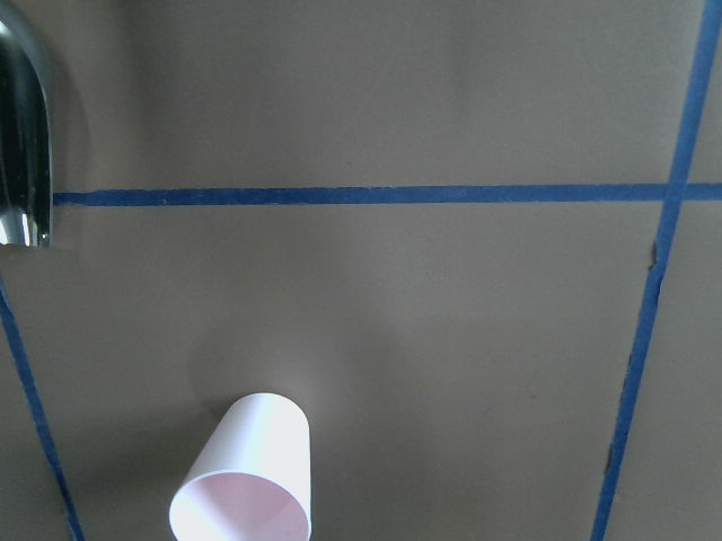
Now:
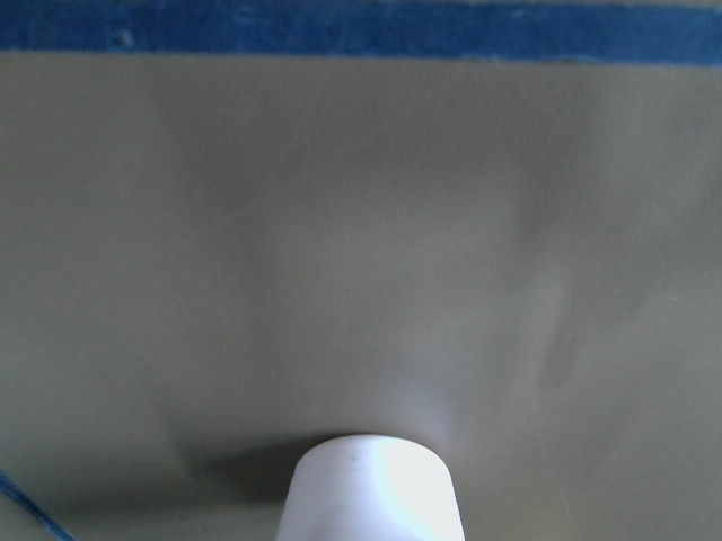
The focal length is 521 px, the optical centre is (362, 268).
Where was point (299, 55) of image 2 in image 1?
[216, 205]
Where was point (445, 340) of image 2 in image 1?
[286, 325]
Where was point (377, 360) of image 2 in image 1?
[258, 339]
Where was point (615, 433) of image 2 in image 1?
[386, 387]
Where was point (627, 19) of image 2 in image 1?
[310, 192]
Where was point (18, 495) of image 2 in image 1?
[56, 474]
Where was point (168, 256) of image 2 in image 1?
[169, 284]
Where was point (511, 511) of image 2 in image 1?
[357, 468]
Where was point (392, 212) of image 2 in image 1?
[253, 260]
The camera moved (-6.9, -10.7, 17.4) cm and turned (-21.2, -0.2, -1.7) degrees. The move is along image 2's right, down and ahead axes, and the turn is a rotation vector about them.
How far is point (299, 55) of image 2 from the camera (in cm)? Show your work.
Same point in image 1: (216, 205)
Lens distortion: small
Without the rotation = (216, 205) rotated by (21.2, 0.2, 1.7) degrees = (205, -15)
Parallax in x = 205 - 299 = -94 px
Pixels from centre = 205 - 362 = -157 px
Depth = (focal length * move right - pixels from centre * move ahead) / parallax = (521 * (-6.9) - (-157) * 17.4) / (-94) = (-3594.9 - (-2731.8)) / (-94) = -863.1 / (-94) = 9.2 cm
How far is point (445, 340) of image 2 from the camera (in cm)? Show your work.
Same point in image 1: (286, 325)
Lens distortion: small
Without the rotation = (286, 325) rotated by (21.2, 0.2, 1.7) degrees = (287, 126)
Parallax in y = 126 - 340 = -214 px
Pixels from centre = 126 - 268 = -142 px
Depth = (focal length * move down - pixels from centre * move ahead) / parallax = (521 * (-10.7) - (-142) * 17.4) / (-214) = (-5574.7 - (-2470.8)) / (-214) = -3103.9 / (-214) = 14.5 cm
